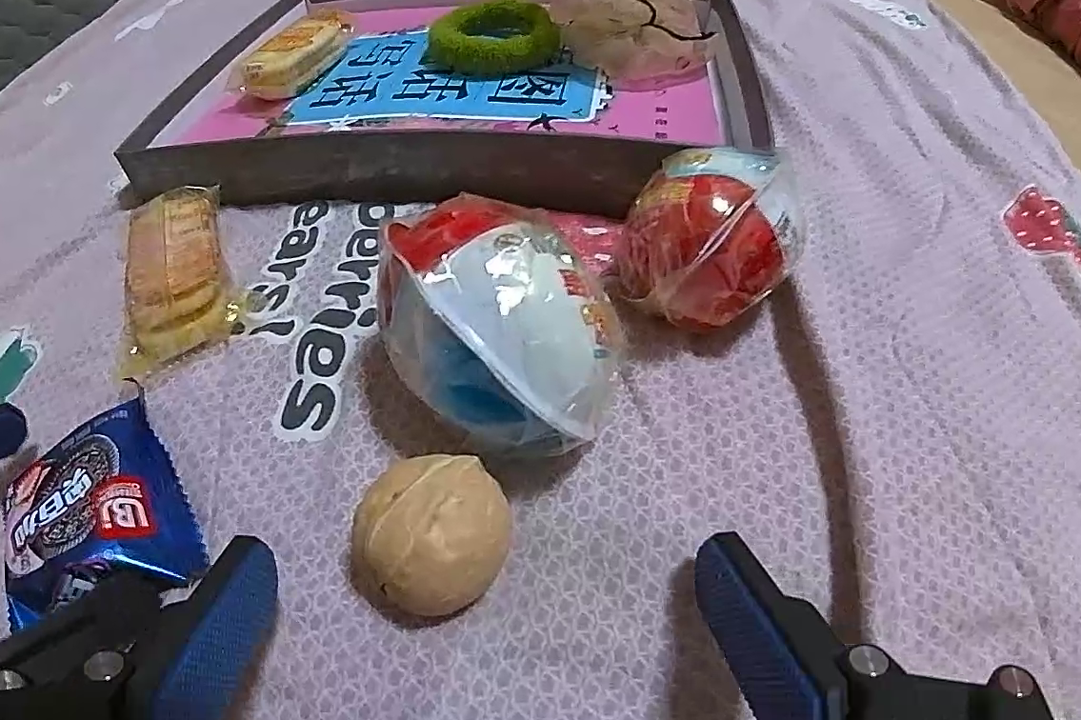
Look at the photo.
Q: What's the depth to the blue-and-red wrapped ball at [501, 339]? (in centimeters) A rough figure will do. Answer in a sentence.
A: The blue-and-red wrapped ball at [501, 339] is at a depth of 12 centimeters.
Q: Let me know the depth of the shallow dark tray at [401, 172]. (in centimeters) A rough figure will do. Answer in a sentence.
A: The shallow dark tray at [401, 172] sits 22 centimeters from the camera.
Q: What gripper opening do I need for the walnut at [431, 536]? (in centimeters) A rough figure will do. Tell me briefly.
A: The width of the walnut at [431, 536] is 3 centimeters.
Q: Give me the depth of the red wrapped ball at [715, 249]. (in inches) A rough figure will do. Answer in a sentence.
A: Seen from the camera, the red wrapped ball at [715, 249] lies at a depth of 5 inches.
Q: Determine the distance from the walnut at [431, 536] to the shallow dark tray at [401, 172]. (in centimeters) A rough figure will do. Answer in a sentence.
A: The distance of the walnut at [431, 536] from the shallow dark tray at [401, 172] is about 16 centimeters.
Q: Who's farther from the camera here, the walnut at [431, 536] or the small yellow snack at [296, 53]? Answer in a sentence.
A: Comparing the walnut at [431, 536] with the small yellow snack at [296, 53], the object at greater depth is the small yellow snack.
